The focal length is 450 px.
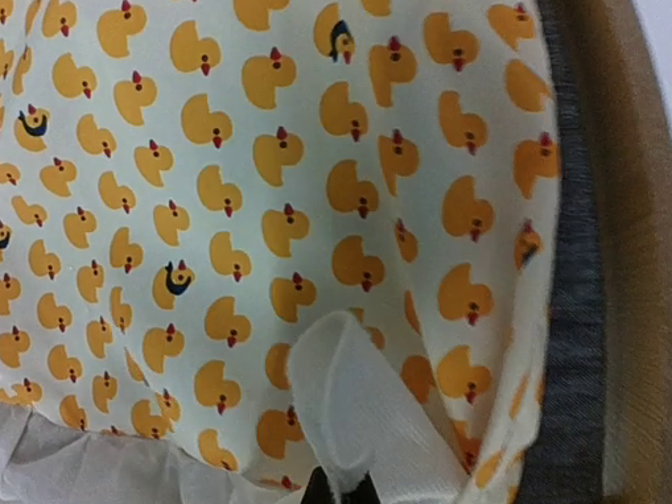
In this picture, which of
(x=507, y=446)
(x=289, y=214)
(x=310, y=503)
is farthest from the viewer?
(x=289, y=214)

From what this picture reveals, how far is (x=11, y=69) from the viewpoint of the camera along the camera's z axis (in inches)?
5.74

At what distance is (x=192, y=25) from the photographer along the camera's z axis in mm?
129

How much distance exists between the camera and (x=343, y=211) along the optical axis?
13.0 cm

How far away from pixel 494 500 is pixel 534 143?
100mm

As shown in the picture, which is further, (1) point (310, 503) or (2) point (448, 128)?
(2) point (448, 128)

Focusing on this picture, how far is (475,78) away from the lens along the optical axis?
0.11 meters

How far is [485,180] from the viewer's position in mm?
114

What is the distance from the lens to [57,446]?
0.538 feet

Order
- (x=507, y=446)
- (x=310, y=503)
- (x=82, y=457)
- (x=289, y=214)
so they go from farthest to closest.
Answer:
1. (x=82, y=457)
2. (x=289, y=214)
3. (x=507, y=446)
4. (x=310, y=503)

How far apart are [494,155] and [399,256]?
0.125 ft

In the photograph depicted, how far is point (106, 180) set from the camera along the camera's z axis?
0.15 m

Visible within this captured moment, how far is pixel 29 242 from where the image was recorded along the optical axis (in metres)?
0.16

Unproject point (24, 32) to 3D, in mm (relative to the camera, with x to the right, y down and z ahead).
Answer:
(-129, -91, 142)

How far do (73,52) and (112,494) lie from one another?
171 millimetres

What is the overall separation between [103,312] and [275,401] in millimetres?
76

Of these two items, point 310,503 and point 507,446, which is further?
point 507,446

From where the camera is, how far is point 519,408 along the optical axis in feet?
0.36

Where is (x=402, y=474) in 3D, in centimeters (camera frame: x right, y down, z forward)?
(1.6, 5.6, 10.4)

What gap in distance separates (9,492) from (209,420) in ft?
0.43

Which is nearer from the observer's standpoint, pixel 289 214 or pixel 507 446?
pixel 507 446

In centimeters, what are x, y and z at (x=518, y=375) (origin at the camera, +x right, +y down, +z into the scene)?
(4.8, 3.3, 11.1)

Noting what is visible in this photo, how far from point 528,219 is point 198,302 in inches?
4.07
